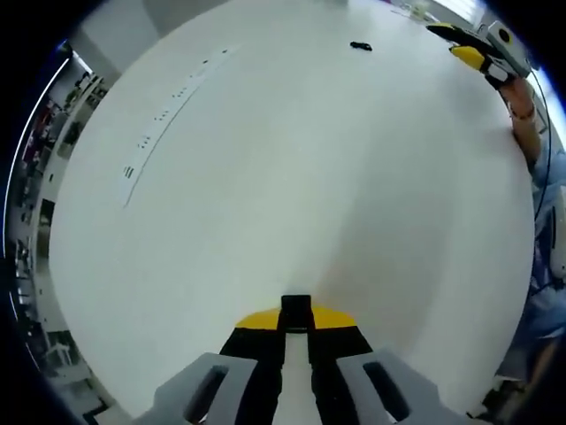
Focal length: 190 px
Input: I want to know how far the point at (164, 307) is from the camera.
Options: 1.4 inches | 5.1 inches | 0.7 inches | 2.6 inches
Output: 5.1 inches
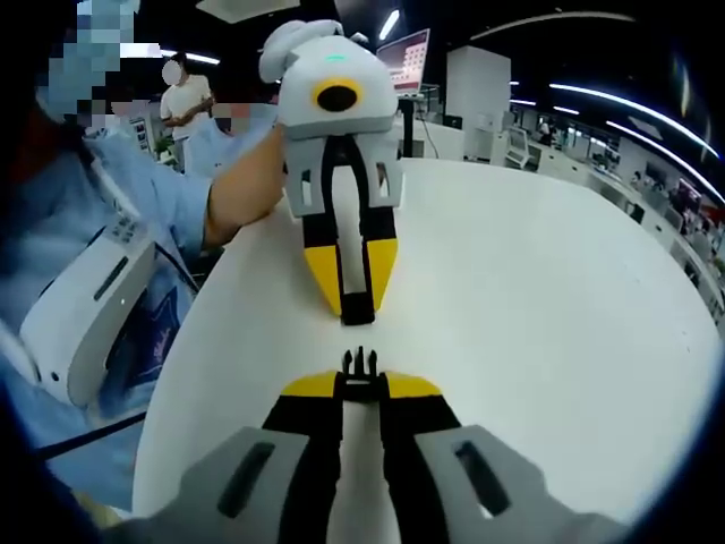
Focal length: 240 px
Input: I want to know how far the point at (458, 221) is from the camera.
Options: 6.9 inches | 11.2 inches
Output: 11.2 inches
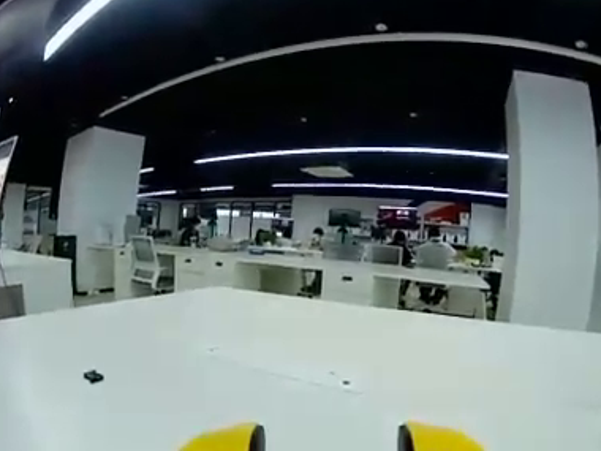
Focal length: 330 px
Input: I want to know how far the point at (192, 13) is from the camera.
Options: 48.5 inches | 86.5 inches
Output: 86.5 inches
